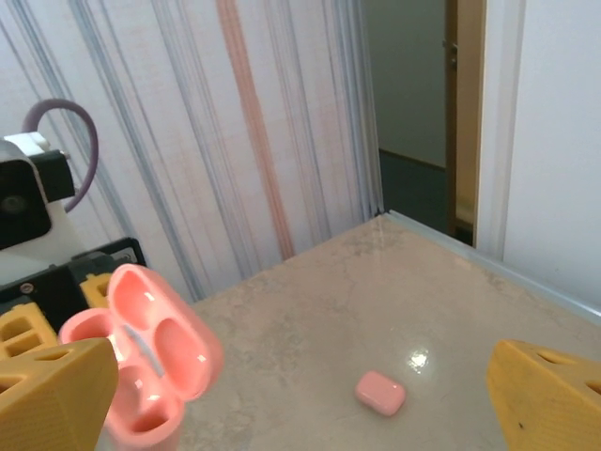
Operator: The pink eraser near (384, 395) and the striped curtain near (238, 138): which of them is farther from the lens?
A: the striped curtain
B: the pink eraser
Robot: A
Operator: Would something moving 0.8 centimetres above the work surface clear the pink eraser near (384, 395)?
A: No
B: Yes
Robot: A
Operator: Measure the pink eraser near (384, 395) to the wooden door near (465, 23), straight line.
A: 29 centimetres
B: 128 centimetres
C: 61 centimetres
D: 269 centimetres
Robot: C
